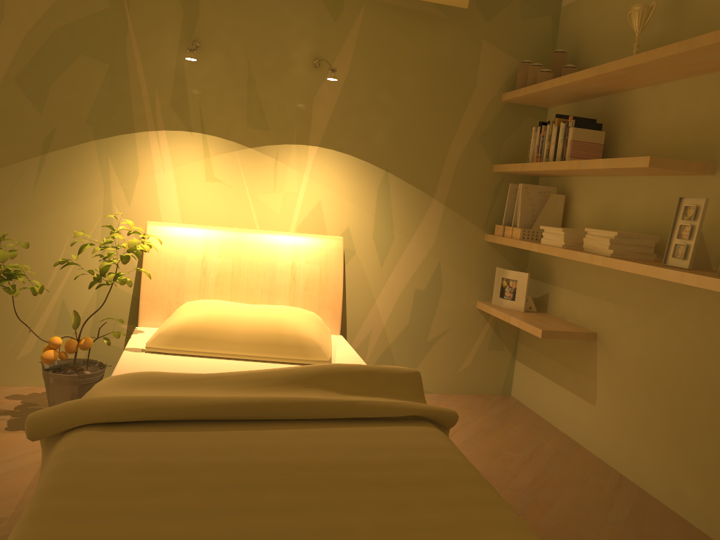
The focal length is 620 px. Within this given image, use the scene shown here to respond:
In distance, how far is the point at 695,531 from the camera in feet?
7.68

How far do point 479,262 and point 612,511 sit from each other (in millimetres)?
1600

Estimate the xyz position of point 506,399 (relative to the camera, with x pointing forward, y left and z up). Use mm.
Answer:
(3752, -882, -776)

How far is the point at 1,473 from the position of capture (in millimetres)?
2269

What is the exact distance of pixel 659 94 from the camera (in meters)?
2.73

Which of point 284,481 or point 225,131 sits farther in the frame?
point 225,131

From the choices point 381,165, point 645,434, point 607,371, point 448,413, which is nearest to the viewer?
point 448,413

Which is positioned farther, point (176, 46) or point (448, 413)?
point (176, 46)

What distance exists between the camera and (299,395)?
215 cm

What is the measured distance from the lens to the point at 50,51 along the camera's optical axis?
2.99 meters

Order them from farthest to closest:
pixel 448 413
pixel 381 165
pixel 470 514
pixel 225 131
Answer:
pixel 381 165 → pixel 225 131 → pixel 448 413 → pixel 470 514

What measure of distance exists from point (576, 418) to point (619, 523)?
853 mm

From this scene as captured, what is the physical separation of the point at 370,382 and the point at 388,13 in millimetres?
2098

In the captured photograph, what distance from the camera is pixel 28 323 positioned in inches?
124

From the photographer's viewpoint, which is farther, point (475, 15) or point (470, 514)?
point (475, 15)

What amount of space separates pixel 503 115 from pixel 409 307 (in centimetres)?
123

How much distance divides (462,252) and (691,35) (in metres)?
1.57

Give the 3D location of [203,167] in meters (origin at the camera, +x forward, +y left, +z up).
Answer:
(3.23, 0.81, 0.53)

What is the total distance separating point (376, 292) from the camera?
3543mm

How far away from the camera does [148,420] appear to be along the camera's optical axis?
176 centimetres

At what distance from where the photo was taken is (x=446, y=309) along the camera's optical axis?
3657 mm

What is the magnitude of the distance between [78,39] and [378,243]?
1823 millimetres

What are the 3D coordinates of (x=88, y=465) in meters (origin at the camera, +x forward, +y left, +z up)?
(1.49, 0.65, -0.47)
